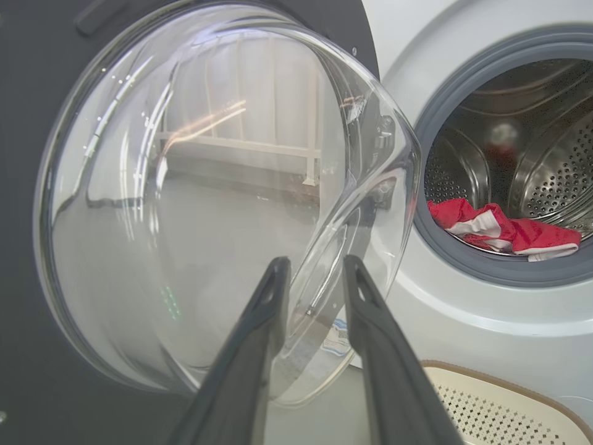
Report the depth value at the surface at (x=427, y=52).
about 35.9 cm
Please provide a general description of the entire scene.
A front-loading washing machine stands open, with its round transparent door swung to the left and a red and white cloth lying inside the metal drum. Two dark gripper fingers extend upward from the bottom of the view. A beige perforated item, resembling a basket, is partly visible at the lower right.
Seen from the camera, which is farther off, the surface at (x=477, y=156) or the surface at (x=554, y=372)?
the surface at (x=477, y=156)
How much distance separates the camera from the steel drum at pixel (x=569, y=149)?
about 58.6 cm
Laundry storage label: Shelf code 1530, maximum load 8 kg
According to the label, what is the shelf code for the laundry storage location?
Shelf code 1530
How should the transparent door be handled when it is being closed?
Push it gently, without striking the glass.
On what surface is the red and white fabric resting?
The fabric is resting on the lower inside of a perforated metal drum.
